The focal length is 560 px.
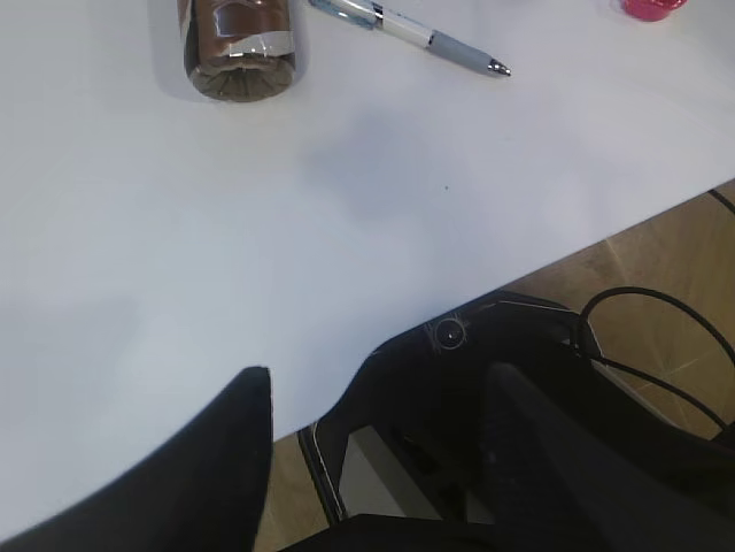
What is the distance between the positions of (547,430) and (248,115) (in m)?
0.285

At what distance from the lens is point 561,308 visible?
3.736 ft

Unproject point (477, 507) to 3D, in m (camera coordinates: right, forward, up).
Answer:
(0.119, 0.620, -0.273)

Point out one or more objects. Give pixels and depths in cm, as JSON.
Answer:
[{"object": "blue-grip pen", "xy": [402, 23], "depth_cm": 34.6}, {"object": "fallen coffee bottle", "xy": [236, 40], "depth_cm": 27.9}]

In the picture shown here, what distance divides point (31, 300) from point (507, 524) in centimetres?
29.0

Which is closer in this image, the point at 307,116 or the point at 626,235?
the point at 307,116

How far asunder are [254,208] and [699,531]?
0.292 metres

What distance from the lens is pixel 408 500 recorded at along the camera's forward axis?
0.732 m

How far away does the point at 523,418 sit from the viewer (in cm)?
9.3

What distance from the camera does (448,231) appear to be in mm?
349

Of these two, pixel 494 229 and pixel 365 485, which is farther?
pixel 365 485

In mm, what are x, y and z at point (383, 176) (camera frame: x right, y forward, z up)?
(9, 344, 49)

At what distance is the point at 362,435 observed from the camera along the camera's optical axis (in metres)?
0.915

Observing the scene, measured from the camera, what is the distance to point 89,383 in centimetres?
30.7

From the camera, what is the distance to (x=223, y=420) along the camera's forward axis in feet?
0.305

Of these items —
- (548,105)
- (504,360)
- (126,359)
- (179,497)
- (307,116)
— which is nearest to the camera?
(179,497)

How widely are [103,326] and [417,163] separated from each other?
0.203 meters

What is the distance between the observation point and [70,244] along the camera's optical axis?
0.311 m
